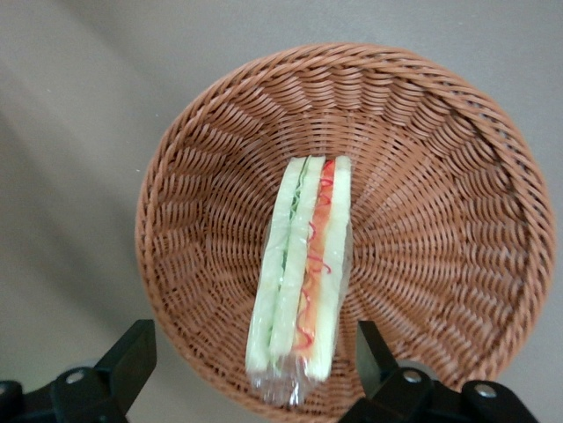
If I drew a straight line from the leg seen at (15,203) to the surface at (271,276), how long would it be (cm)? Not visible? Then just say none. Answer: none
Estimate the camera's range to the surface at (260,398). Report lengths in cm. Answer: around 28.8 centimetres
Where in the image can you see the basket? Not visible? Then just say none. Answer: (440,177)
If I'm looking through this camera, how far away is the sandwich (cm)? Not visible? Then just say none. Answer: around 20.2 centimetres
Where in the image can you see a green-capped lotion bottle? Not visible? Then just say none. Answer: none
